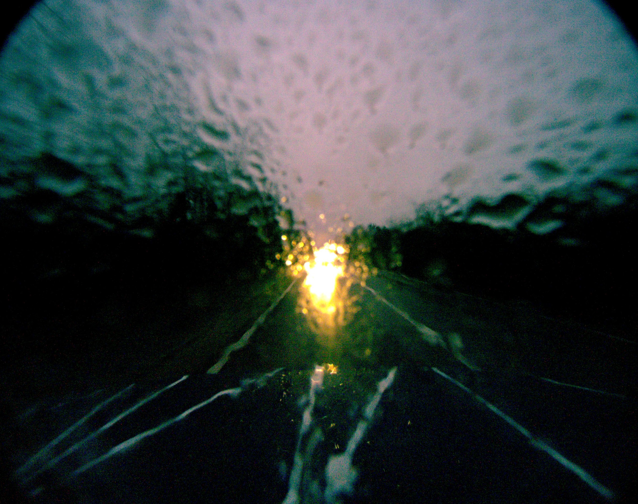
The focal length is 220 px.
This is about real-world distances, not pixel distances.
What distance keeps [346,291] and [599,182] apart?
23.4 metres

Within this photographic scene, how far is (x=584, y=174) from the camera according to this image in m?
17.0

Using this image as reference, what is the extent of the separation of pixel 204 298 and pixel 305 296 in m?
4.69

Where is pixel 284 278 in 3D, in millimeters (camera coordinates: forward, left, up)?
(16481, 2598, -1745)

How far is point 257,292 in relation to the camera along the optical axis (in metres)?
10.7

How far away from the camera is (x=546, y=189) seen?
19244 millimetres

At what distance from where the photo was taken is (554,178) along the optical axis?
63.5ft

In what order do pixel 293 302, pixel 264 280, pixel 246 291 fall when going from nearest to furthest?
pixel 293 302 → pixel 246 291 → pixel 264 280

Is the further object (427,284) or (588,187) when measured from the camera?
(588,187)

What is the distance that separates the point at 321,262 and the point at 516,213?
2382 centimetres

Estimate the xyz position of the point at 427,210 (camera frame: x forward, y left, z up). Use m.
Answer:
(75.07, -35.90, 14.63)

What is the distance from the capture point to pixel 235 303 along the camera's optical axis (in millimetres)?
8615

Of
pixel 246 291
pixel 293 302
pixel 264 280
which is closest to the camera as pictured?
pixel 293 302

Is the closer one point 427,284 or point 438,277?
point 427,284

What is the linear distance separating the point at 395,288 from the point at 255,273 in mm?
14289

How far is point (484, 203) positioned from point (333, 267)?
23.7 metres

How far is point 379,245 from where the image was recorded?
5903 cm

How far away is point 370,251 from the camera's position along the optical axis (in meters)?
47.6

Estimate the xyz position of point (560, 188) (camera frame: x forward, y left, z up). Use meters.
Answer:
(18.89, -20.29, 5.57)

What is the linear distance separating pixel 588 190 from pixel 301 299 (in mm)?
23731

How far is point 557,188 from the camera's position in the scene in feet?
62.0

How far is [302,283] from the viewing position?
1230 centimetres

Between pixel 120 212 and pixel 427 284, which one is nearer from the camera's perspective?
pixel 427 284
